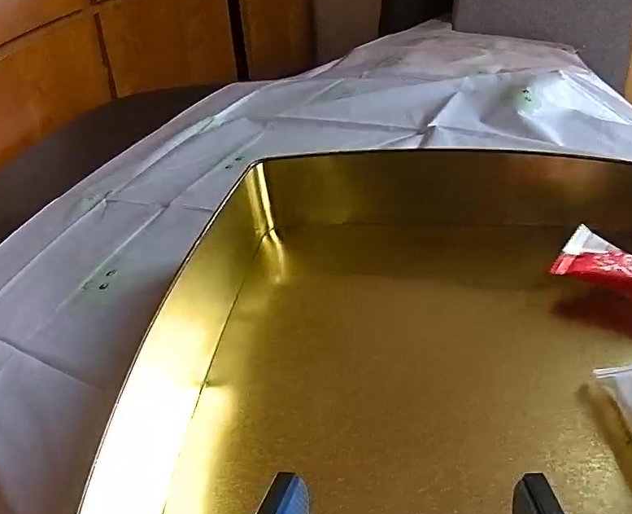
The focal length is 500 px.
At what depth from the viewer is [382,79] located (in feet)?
1.909

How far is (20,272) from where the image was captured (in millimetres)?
358

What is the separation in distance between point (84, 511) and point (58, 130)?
729 mm

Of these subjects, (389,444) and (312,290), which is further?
(312,290)

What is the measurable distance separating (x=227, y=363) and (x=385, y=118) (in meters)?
0.307

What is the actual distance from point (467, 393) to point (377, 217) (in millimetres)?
142

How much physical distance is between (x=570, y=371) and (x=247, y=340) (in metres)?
0.156

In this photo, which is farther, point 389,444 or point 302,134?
point 302,134

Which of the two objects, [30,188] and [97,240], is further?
[30,188]

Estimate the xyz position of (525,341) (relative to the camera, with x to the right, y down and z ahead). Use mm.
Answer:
(98, 38, 218)

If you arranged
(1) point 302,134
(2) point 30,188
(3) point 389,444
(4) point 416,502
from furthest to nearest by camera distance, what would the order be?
1. (2) point 30,188
2. (1) point 302,134
3. (3) point 389,444
4. (4) point 416,502

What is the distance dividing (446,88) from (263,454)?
0.431 m

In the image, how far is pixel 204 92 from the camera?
0.670 m

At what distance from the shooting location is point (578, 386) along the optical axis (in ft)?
0.628

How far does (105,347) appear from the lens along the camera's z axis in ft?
0.877

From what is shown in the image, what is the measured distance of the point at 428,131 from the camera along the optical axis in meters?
0.423

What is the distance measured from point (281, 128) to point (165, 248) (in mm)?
195

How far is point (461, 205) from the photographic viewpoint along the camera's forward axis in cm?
29.8

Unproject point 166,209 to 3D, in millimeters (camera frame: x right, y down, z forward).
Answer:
(-120, -40, 389)

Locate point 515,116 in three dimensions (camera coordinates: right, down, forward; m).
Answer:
(0.178, -0.137, 0.429)

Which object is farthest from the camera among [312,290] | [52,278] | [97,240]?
[97,240]

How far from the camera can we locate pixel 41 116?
732 millimetres

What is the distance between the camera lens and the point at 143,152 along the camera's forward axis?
19.83 inches
